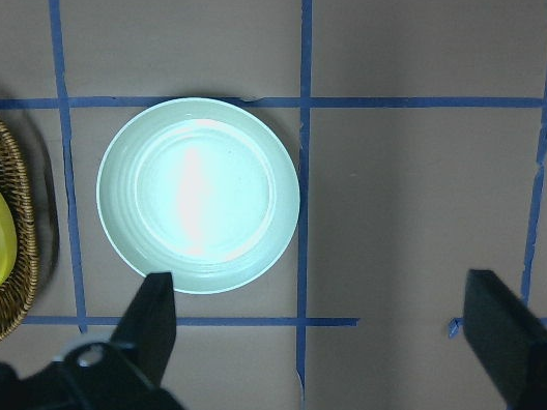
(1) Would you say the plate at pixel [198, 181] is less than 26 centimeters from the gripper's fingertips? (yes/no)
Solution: no
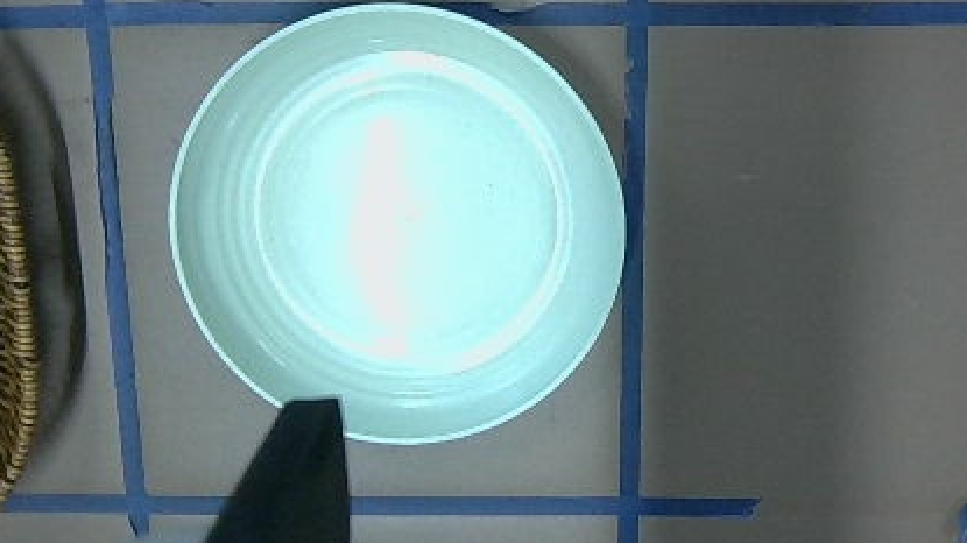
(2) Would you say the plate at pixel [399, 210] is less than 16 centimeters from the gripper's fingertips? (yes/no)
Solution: no
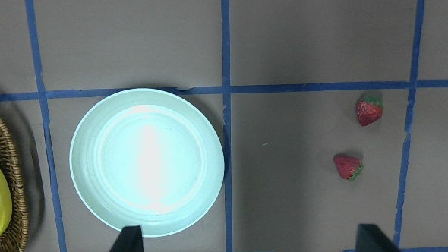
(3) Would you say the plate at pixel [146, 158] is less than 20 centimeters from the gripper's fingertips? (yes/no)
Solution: no
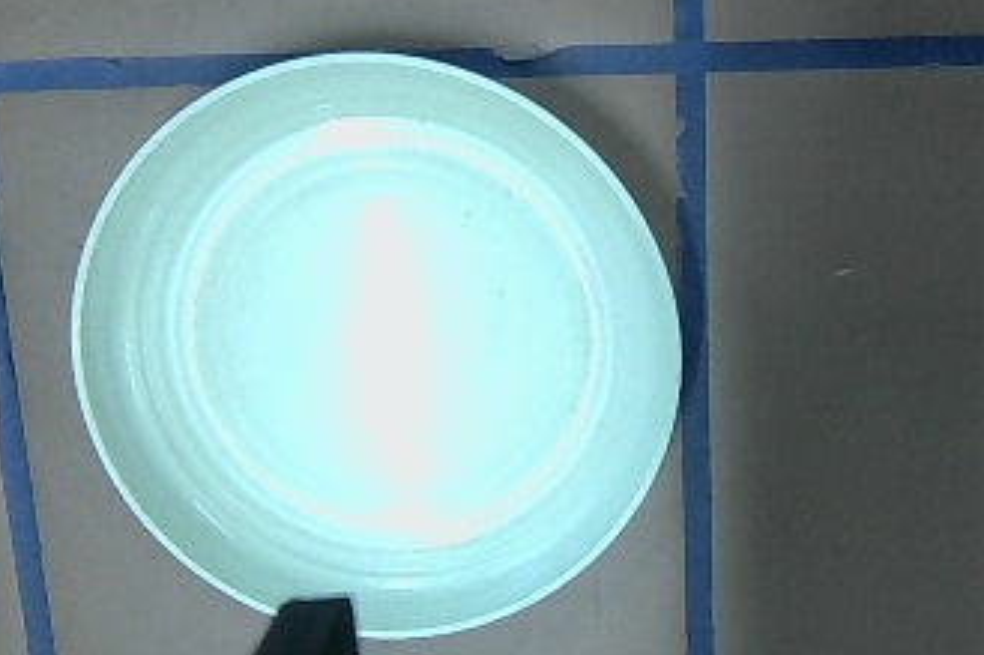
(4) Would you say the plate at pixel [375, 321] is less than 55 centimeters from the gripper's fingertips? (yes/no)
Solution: yes
